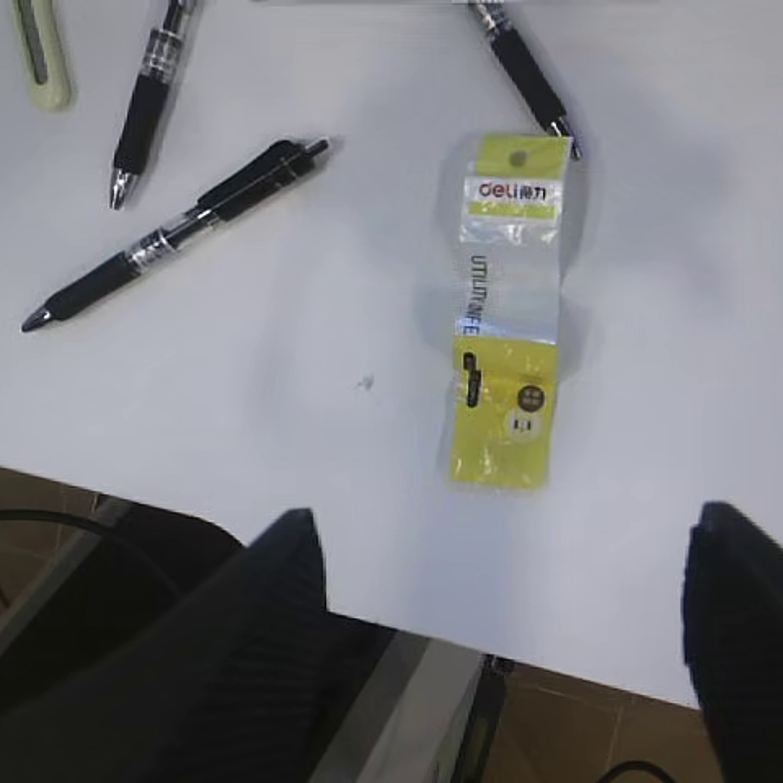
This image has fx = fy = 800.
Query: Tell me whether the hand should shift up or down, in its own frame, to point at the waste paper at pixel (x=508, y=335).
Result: Go down.
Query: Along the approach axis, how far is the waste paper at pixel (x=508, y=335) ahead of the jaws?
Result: 179 mm in the pointing direction.
